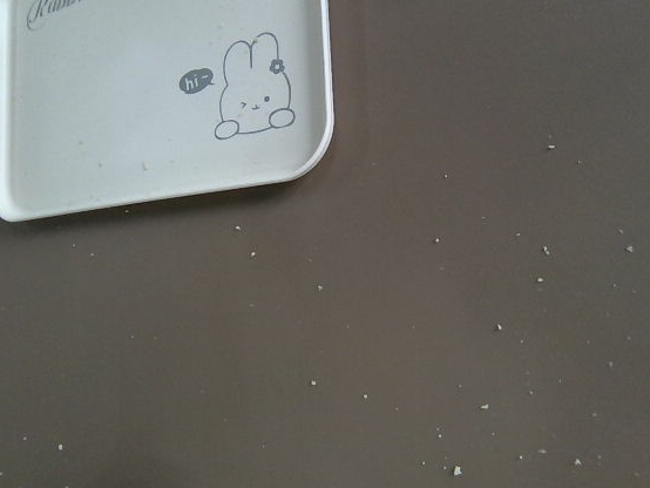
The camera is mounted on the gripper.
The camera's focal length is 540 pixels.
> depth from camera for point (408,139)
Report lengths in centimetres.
About 29.7 centimetres.
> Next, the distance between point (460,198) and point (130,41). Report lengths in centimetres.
roughly 27.0 centimetres
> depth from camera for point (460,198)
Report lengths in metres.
I'd say 0.283 metres.
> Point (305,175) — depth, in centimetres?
Its depth is about 32.5 centimetres.
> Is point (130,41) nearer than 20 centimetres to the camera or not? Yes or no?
No
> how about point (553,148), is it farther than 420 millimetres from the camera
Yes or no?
No
